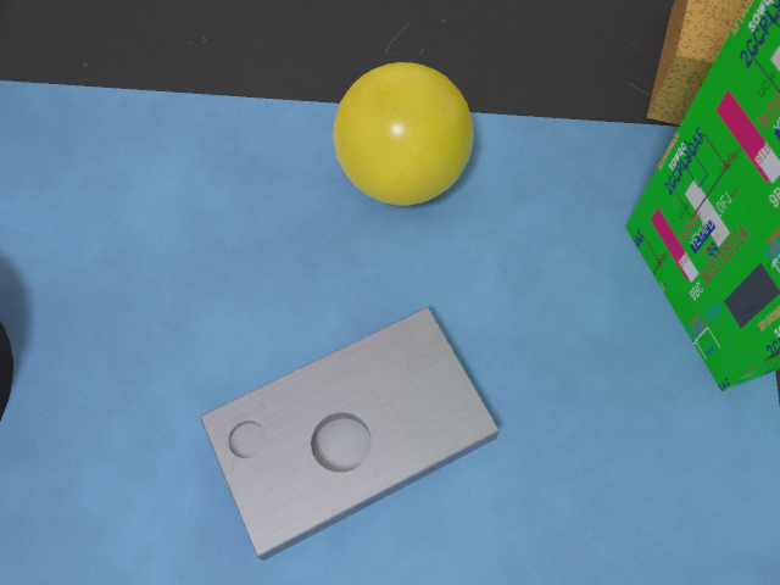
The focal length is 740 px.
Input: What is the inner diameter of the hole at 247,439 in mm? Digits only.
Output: 14
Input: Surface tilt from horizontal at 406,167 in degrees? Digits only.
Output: 63
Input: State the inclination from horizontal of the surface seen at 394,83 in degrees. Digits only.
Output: 10
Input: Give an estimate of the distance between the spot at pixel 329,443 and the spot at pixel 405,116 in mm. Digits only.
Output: 124
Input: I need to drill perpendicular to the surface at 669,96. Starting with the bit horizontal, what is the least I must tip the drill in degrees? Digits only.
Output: 0
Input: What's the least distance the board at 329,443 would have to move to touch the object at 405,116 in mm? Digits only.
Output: 43
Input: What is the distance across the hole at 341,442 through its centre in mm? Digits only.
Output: 22
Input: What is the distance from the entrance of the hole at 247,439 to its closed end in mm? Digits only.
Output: 4
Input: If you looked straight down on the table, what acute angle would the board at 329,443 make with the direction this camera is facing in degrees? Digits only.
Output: 66
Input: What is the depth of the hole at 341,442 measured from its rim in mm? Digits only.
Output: 9
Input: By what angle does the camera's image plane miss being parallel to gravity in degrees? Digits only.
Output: 66
